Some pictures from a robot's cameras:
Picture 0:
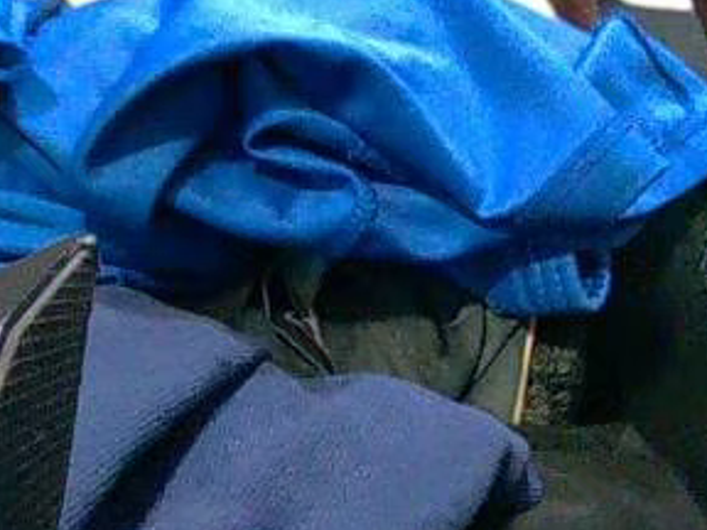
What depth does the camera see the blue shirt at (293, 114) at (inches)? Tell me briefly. Somewhere near 10.4 in.
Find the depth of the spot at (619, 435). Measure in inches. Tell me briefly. 11.7 in.
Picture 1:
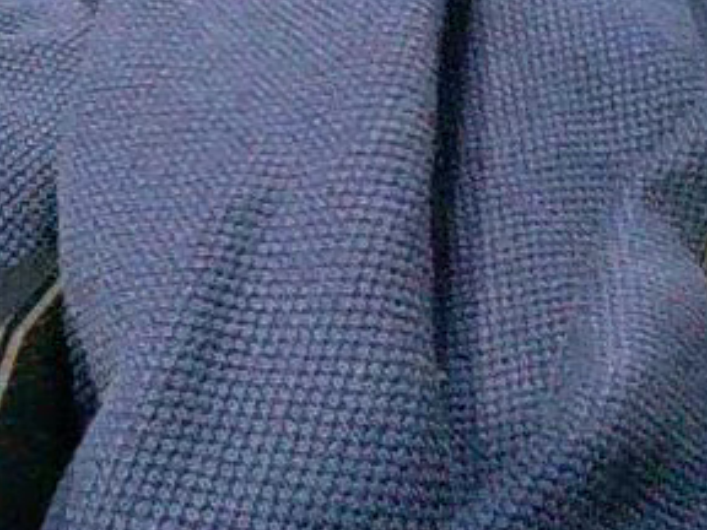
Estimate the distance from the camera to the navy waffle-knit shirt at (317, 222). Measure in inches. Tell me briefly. That's 3.4 in.
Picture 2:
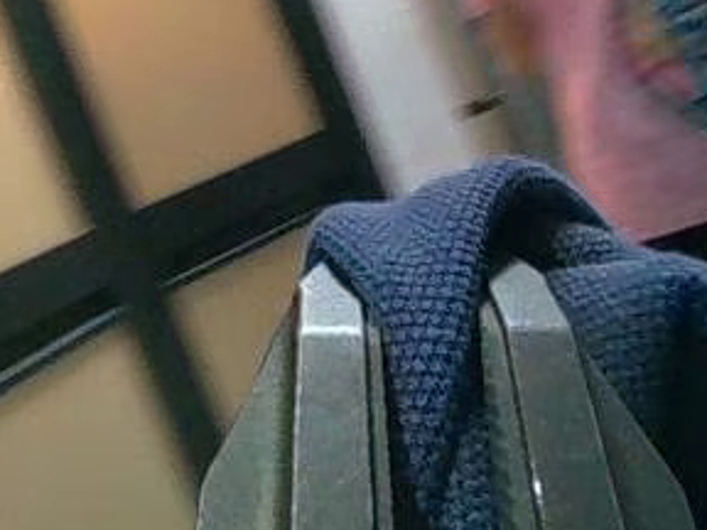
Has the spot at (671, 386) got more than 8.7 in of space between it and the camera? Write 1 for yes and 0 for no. 0
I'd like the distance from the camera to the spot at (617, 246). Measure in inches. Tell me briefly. 4.3 in or so.
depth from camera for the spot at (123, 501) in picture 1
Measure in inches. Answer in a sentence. The camera is 3.1 in from the spot at (123, 501) in picture 1.
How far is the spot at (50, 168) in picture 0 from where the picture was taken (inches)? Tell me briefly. That's 10.8 in.
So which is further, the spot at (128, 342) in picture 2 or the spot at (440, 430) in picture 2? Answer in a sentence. The spot at (128, 342) in picture 2 is the more distant one.
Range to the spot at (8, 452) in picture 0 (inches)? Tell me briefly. Approximately 3.3 in.
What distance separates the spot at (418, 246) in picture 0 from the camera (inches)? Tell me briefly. Close to 10.9 in.
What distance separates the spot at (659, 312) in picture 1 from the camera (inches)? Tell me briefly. 3.9 in or so.
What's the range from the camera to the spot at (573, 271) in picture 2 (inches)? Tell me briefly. Close to 4.1 in.
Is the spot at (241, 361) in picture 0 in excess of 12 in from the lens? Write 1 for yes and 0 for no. 0
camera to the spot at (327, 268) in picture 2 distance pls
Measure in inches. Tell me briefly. The depth is 3.8 in.
